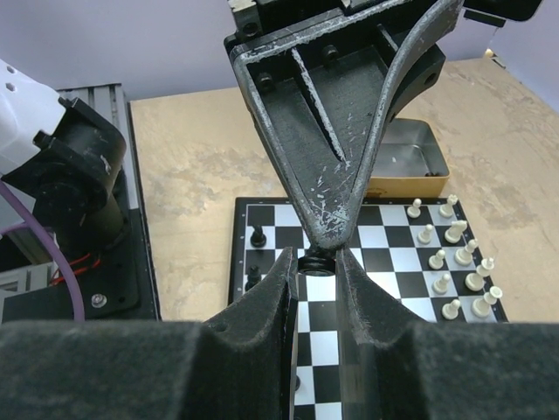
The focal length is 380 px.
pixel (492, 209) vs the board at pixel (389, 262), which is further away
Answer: pixel (492, 209)
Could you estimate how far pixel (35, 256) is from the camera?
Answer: roughly 417 mm
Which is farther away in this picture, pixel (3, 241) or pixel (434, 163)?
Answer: pixel (434, 163)
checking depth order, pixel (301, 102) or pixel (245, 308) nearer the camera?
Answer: pixel (245, 308)
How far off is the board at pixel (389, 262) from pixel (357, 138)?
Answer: roughly 283 mm
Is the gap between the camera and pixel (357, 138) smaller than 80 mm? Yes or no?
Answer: no
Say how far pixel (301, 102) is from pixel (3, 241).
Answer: roughly 408 mm
